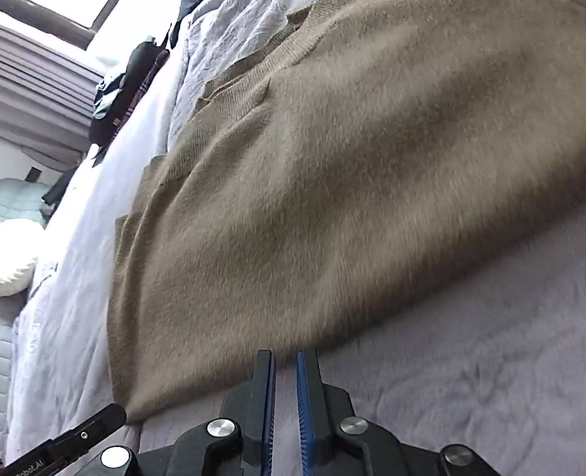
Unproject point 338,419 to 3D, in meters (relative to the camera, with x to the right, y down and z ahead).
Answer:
(0.013, 0.049, 0.082)

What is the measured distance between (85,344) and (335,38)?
41.6 cm

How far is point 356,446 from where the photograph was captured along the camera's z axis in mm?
69

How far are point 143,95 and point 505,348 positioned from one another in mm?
849

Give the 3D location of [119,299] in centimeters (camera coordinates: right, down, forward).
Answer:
(-15.7, 5.3, 28.0)

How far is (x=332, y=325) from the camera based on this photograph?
11.9cm

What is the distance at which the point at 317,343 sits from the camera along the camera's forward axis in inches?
4.80

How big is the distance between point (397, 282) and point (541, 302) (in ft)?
0.154

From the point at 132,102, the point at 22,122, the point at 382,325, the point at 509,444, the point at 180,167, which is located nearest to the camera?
the point at 509,444

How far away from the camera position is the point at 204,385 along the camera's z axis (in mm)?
160

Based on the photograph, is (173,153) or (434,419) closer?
(434,419)

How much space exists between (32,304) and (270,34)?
1144 mm

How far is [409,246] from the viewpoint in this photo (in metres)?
0.109

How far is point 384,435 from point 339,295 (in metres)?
0.057

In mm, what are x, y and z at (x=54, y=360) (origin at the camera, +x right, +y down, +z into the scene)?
(-383, 188, 428)

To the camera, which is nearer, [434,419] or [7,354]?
[434,419]

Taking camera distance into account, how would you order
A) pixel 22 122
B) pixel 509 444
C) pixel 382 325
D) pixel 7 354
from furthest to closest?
pixel 22 122, pixel 7 354, pixel 382 325, pixel 509 444

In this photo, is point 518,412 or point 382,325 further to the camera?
point 382,325

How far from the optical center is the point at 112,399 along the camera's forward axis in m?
0.267

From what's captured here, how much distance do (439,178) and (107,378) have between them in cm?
32.7

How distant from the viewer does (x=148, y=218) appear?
0.926 ft

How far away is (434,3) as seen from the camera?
0.501 ft

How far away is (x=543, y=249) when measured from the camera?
8.1cm
